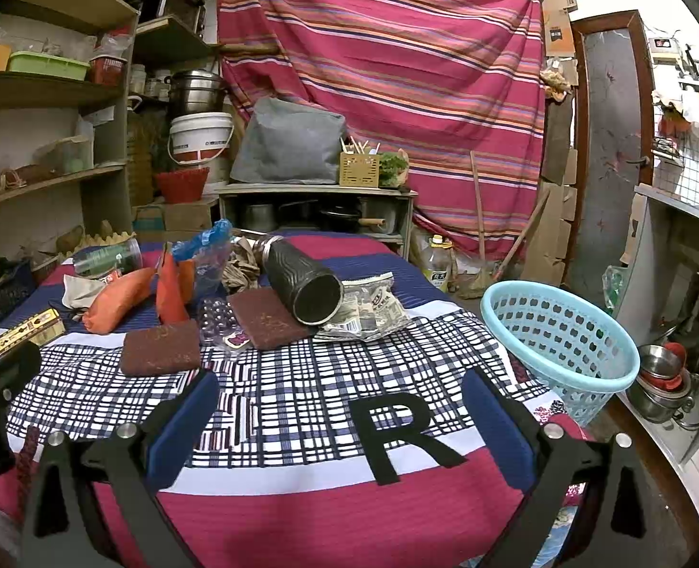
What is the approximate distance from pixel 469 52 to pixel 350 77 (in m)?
0.685

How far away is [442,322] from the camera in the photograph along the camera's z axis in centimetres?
30.9

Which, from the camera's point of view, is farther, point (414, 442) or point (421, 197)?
point (421, 197)

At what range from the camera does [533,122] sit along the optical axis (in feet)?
4.370

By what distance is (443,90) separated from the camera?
1251 mm

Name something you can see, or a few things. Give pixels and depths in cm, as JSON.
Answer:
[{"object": "blue basket", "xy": [563, 345], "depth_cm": 39.2}]

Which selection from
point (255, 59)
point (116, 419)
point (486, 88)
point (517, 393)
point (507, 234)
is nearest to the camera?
point (116, 419)

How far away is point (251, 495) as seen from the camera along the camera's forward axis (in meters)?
0.134

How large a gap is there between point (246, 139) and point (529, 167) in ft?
5.214

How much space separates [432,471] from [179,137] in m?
1.391

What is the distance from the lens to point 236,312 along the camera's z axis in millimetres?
286

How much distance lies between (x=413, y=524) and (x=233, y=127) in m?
1.457

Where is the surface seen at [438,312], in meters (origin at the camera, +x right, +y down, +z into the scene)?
(0.105, 0.034, 0.335)

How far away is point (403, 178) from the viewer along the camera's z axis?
126.1 centimetres

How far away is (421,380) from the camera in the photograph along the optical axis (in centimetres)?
23.7

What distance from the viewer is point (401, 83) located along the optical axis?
3.995 ft

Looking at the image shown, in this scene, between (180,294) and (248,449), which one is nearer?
(248,449)

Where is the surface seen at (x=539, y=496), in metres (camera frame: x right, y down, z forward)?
(0.042, 0.046, 0.041)
